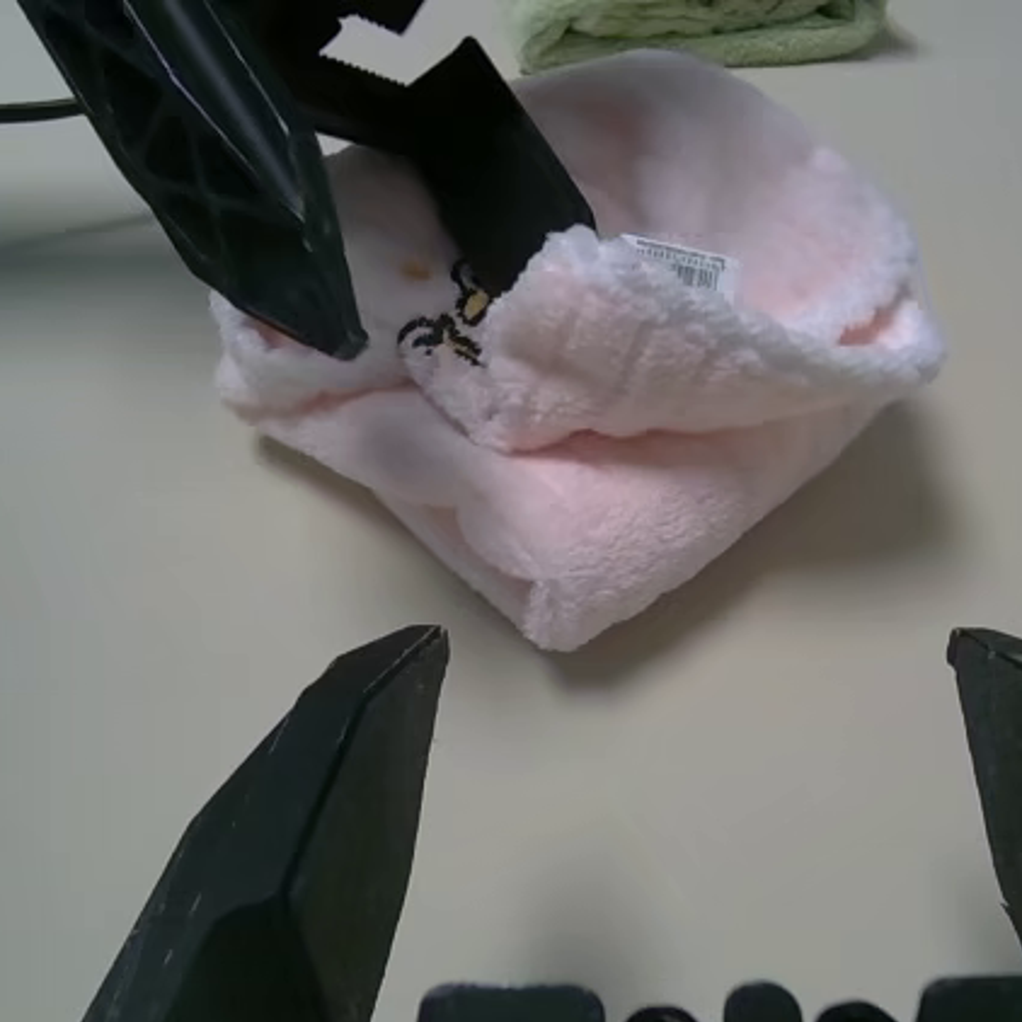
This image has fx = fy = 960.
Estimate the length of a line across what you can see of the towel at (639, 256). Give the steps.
Actual span ≈ 13.4 cm
Endpoints: (412, 532), (769, 101)
Apparent span = √((769 − 412)² + (532 − 101)²) = 560 px
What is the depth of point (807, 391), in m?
0.185
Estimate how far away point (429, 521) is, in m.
0.212
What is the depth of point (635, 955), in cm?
17.0
